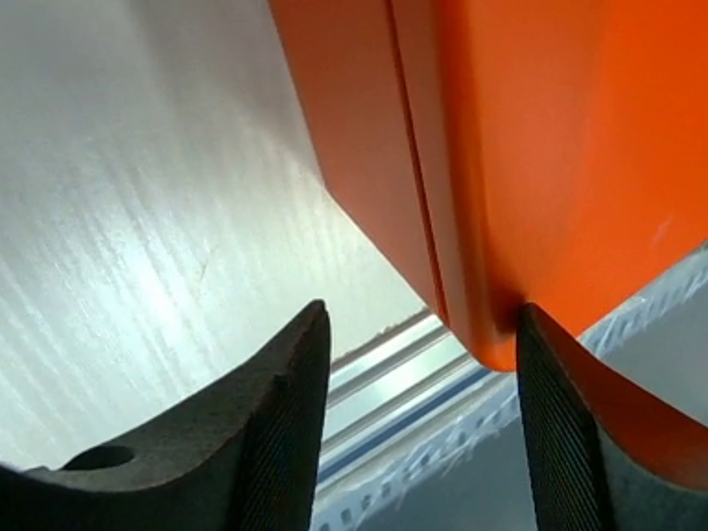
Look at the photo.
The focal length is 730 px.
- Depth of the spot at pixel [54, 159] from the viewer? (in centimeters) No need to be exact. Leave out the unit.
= 15
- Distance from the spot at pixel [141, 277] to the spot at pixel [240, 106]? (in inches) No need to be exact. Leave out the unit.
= 2
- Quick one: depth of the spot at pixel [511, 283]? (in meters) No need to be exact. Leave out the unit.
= 0.14
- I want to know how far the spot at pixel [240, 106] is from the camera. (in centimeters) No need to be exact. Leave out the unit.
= 16
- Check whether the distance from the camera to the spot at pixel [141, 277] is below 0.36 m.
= Yes.
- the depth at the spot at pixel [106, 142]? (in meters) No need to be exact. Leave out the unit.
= 0.15
